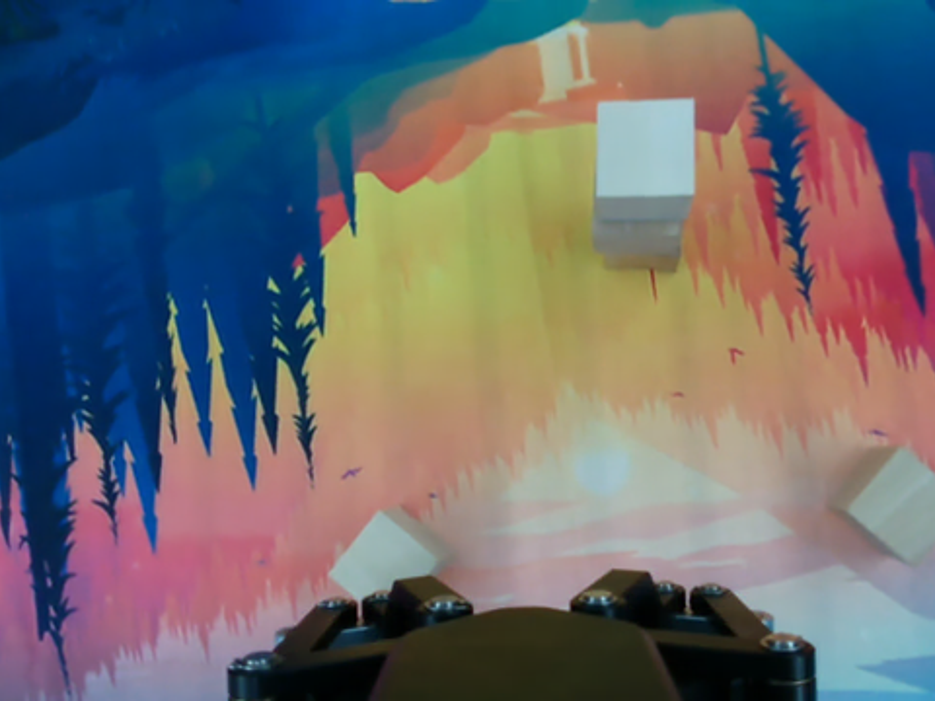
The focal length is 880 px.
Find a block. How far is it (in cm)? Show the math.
Location: (902, 505)
Edge pixels: (869, 535), (926, 468)
Span in pixels = √((926 - 869)² + (535 - 468)²) = 88 px
Real span ≈ 3.1 cm
Distance from the camera = focal length × real span / span in pixels = 880 × 3.1 / 88 = 31.0 cm
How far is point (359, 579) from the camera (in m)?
0.326
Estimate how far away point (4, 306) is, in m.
0.379
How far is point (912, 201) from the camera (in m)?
0.348
